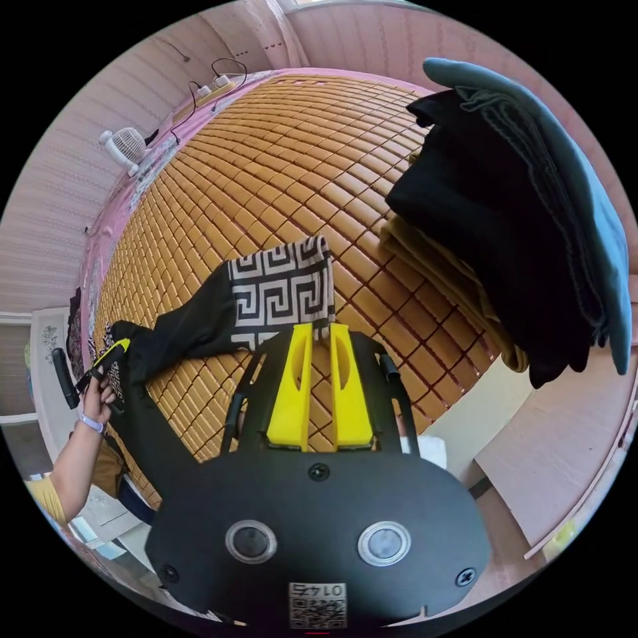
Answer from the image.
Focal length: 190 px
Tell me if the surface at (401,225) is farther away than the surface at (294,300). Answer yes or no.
No.
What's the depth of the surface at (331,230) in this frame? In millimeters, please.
Around 195 millimeters.
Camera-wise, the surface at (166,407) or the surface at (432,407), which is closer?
The surface at (432,407).
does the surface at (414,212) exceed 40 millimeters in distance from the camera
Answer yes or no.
Yes.
